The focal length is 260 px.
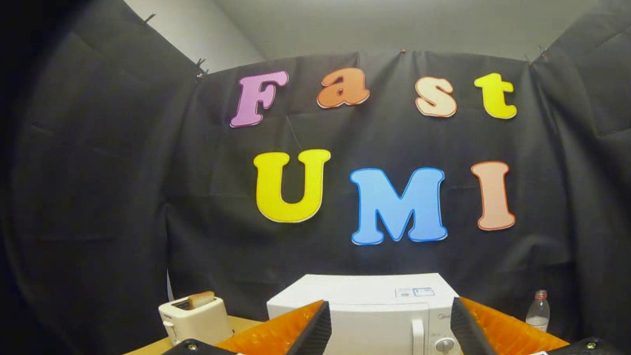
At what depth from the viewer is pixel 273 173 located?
40.26 inches

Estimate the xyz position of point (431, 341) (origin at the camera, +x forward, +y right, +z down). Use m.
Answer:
(0.360, 0.193, 0.354)

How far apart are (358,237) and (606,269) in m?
0.87

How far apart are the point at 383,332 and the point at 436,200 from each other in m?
0.60

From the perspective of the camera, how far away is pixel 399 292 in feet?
1.59

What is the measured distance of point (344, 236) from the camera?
898 millimetres

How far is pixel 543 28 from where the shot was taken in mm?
1304

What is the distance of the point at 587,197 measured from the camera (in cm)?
49.7

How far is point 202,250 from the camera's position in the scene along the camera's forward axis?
975 millimetres

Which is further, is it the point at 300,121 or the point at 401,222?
the point at 300,121

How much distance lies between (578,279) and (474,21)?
2.40 m

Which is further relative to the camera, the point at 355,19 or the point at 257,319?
the point at 355,19

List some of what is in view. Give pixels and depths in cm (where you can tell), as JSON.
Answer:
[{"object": "white microwave", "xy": [375, 333], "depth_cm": 39.6}, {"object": "vertical handle", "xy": [418, 349], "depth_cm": 35.8}, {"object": "clear plastic bottle", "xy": [537, 311]}, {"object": "white toaster", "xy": [194, 317], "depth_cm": 54.0}]

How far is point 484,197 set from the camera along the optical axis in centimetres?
79.5

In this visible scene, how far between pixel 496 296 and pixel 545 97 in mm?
1020

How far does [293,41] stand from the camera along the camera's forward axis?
2.46 meters

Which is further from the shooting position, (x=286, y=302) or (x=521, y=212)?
(x=521, y=212)

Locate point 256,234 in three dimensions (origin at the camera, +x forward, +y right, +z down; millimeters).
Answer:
(960, -234, 238)
